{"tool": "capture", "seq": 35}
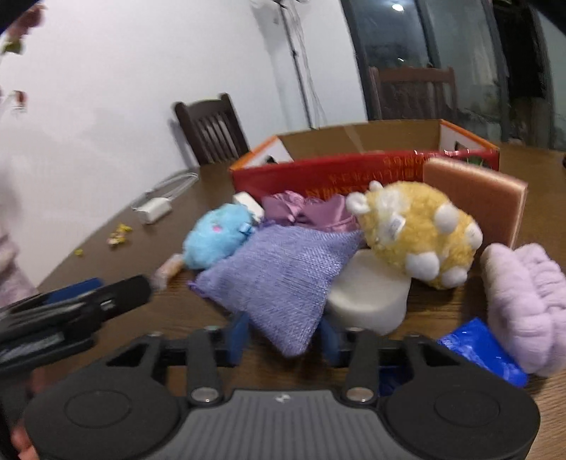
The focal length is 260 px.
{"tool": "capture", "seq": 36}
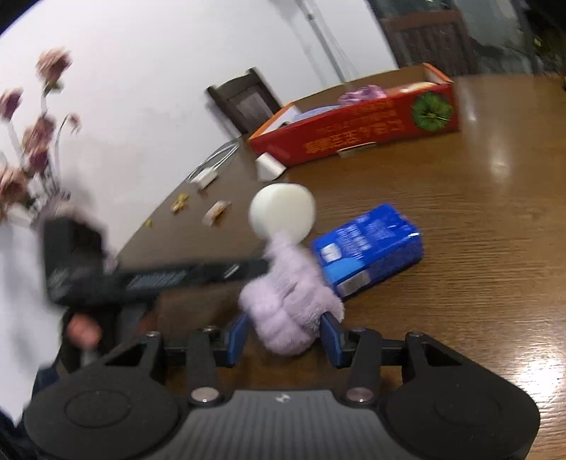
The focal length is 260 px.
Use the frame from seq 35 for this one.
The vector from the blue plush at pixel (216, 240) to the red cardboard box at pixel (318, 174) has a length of five inches.
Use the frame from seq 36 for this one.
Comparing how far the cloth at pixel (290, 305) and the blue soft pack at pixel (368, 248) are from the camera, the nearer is the cloth.
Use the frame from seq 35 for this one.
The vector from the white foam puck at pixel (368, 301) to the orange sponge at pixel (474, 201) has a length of five inches.
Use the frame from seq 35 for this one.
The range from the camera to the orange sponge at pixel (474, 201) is seven inches.
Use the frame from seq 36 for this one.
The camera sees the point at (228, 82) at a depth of thirty-six inches.
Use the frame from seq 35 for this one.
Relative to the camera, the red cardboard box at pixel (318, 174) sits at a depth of eleven inches.
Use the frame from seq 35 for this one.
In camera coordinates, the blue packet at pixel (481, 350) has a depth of four inches.
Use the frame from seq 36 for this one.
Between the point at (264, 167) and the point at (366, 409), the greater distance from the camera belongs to the point at (264, 167).
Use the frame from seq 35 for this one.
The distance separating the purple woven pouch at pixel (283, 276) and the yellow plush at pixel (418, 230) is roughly three inches.
